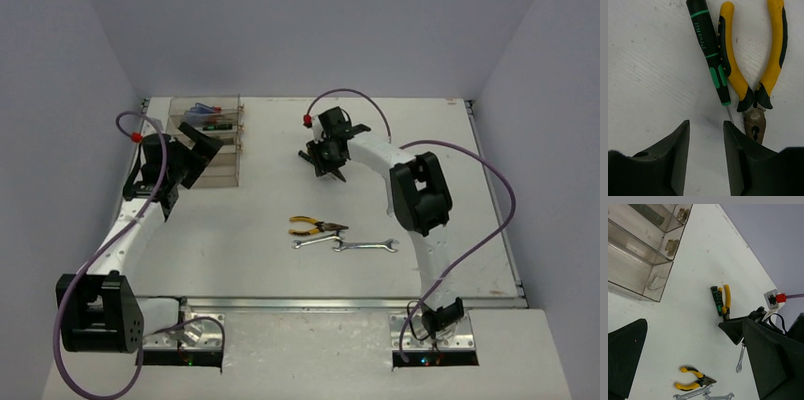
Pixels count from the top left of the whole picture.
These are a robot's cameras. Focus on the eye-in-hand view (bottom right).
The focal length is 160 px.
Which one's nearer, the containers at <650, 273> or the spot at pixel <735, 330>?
The containers at <650, 273>.

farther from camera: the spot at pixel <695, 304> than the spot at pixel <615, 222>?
Yes.

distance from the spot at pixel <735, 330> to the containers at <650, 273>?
25.3 cm.

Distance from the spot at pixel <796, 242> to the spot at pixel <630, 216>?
52.4 cm.

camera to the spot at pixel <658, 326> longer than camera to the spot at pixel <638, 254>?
Yes.

